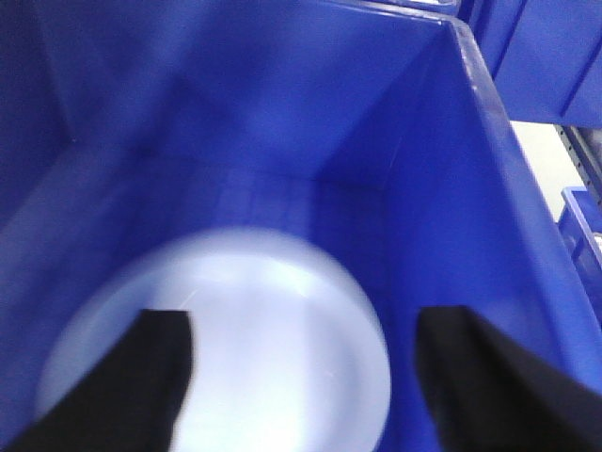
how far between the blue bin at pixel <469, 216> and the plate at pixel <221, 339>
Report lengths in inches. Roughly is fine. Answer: 7in
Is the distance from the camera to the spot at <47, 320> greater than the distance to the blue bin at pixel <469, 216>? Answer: Yes
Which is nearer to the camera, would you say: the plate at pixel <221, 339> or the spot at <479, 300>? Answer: The spot at <479, 300>
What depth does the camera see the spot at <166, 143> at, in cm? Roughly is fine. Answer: 44cm
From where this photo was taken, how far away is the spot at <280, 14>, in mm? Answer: 363mm
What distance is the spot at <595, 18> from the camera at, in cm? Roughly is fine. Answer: 48cm
